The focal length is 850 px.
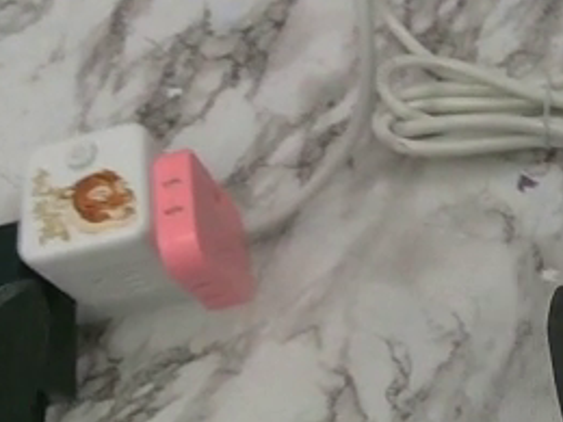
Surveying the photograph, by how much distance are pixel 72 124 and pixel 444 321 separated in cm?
23.9

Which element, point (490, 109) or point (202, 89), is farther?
point (202, 89)

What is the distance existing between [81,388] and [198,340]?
6.3 cm

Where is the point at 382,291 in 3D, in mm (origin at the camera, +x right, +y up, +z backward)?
(47, -37, -390)

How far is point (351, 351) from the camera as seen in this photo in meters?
0.384

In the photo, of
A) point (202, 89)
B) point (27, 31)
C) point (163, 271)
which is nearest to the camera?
point (163, 271)

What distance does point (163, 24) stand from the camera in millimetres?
490

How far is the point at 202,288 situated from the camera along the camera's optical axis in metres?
0.354

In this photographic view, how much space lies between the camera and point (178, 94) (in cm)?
46.9

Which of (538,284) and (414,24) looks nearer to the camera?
(538,284)

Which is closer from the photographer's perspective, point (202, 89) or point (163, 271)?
point (163, 271)

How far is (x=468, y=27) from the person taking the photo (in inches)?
16.87

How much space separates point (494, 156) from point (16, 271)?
0.221 m

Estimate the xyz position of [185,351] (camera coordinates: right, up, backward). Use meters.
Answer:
(-0.045, -0.067, -0.409)

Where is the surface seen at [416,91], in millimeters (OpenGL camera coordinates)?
(66, 58, -407)

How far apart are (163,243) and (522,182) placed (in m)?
0.169

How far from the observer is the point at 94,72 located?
1.618 ft

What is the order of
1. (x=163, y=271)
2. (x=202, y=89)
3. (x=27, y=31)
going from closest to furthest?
(x=163, y=271) < (x=202, y=89) < (x=27, y=31)

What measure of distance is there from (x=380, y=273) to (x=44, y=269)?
0.486ft

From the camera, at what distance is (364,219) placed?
1.332 ft

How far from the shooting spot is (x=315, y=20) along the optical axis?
0.460 m

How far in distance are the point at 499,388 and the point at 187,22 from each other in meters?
0.267

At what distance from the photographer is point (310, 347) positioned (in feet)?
1.282
